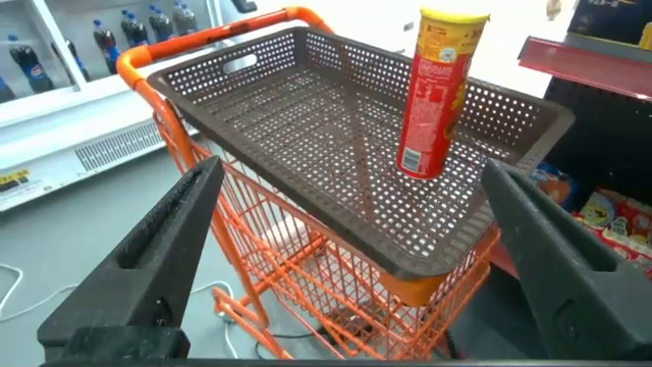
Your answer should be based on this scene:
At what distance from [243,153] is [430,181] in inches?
9.53

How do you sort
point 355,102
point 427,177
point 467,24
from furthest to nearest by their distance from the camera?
point 355,102 → point 427,177 → point 467,24

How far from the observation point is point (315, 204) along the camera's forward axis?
1.076 ft

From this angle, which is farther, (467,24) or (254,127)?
(254,127)

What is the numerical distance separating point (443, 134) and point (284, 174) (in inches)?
7.63

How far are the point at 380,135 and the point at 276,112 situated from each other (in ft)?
0.599

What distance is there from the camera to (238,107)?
582 mm

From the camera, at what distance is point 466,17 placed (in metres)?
0.303

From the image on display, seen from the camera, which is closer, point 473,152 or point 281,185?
point 281,185

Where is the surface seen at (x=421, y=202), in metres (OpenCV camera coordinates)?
(0.120, 0.018, 0.418)

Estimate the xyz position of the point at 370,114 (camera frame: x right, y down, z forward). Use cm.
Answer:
(7.6, -12.3, 56.5)

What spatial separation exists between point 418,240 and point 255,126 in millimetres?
316

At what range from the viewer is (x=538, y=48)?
1.610 feet

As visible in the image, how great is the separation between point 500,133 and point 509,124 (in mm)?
17

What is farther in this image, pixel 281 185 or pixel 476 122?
pixel 476 122

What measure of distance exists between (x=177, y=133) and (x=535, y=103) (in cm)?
50.4

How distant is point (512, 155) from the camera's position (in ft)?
1.582

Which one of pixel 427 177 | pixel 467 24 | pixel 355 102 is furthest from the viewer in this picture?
pixel 355 102

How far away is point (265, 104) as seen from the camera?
23.25 inches

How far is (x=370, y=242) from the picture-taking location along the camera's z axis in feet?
0.969

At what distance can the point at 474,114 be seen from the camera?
1.667 feet

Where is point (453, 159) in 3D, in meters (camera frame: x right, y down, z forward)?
(0.184, -0.040, 0.477)

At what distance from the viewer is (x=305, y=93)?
0.618m
